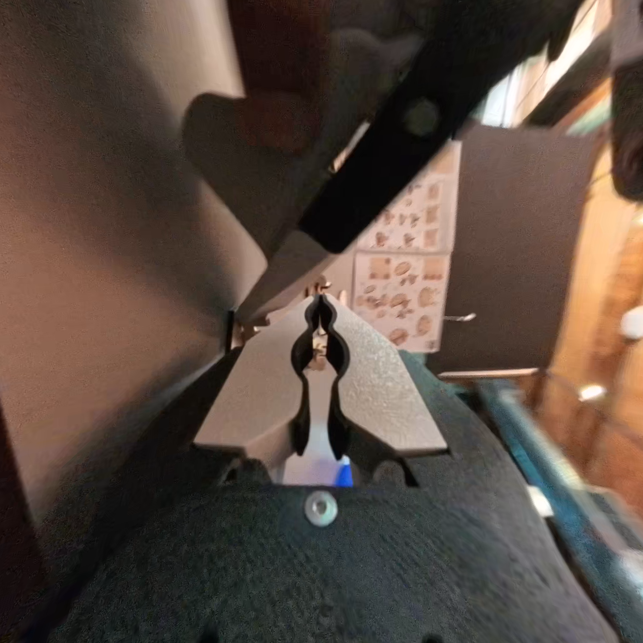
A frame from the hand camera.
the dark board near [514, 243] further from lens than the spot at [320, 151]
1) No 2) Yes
2

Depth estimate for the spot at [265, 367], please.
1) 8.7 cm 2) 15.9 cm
1

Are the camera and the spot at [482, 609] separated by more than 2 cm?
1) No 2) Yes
2

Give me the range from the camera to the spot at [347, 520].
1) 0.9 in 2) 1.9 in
2

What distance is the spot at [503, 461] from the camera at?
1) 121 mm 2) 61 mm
2

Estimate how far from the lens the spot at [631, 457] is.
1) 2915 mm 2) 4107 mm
1

